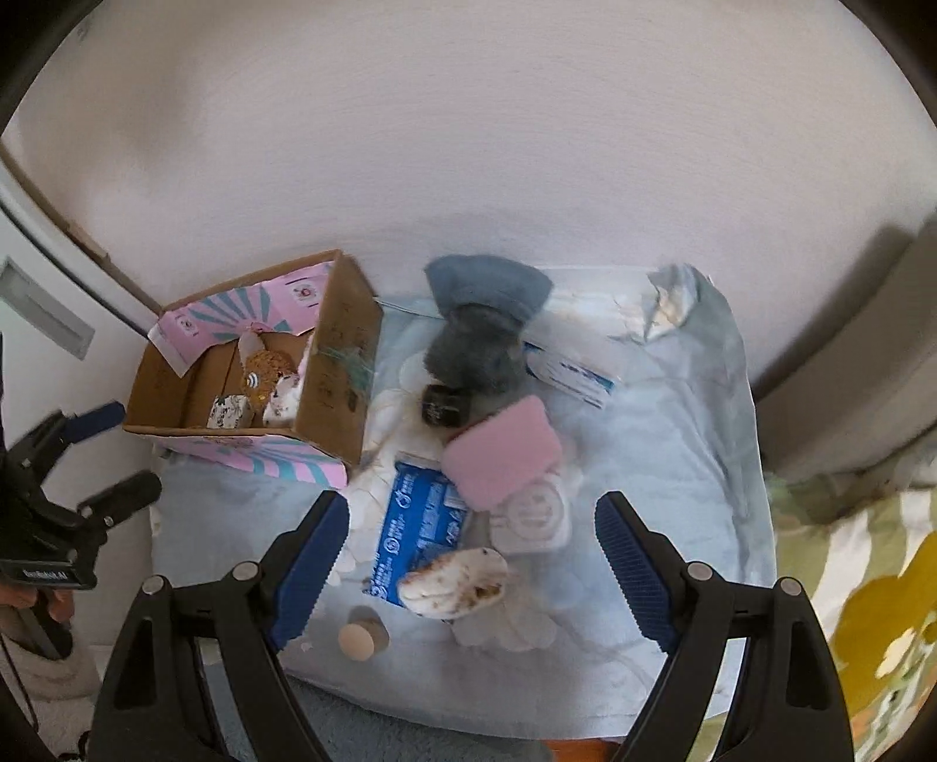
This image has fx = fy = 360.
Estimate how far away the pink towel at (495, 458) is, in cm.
23.5
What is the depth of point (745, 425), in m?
0.192
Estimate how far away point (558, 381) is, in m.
0.281
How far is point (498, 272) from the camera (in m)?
0.262
